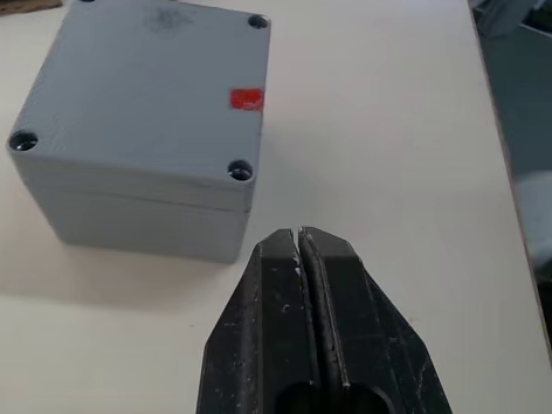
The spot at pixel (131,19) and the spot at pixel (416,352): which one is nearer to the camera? That would be the spot at pixel (416,352).
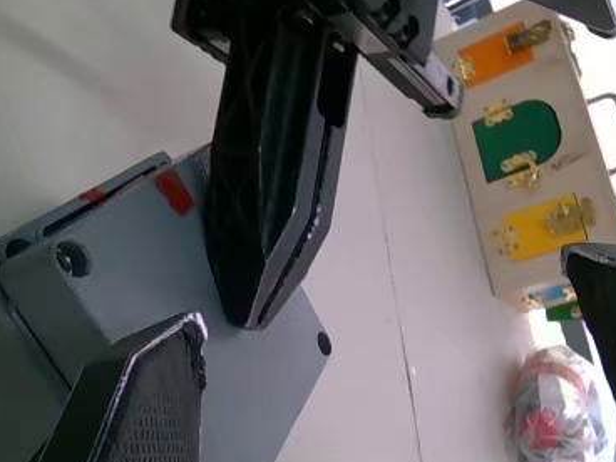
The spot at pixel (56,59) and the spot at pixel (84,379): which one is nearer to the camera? That would be the spot at pixel (84,379).
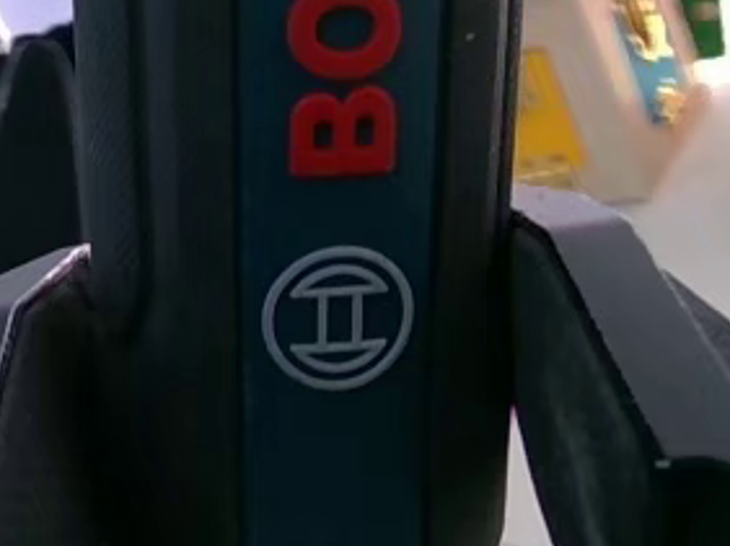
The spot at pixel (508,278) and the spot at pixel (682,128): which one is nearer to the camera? That would be the spot at pixel (508,278).
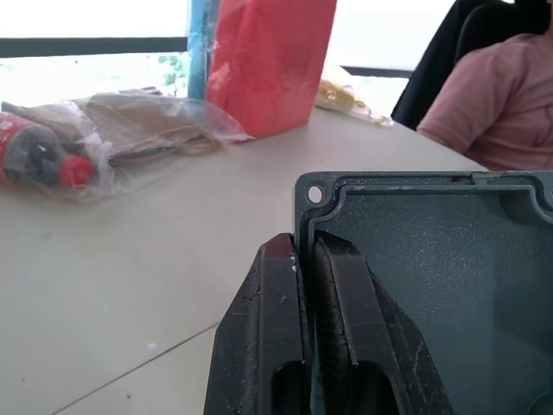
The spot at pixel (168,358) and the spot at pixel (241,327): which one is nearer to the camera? That would be the spot at pixel (241,327).
